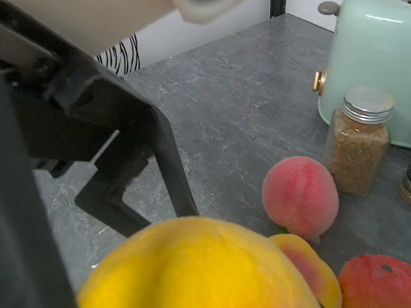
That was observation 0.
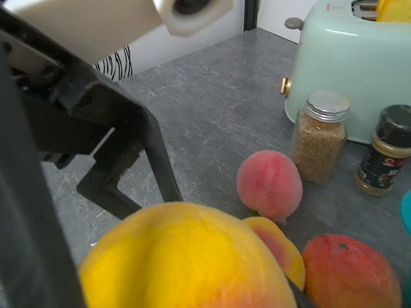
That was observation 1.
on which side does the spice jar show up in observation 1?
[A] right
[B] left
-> A
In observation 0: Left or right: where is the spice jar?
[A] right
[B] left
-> A
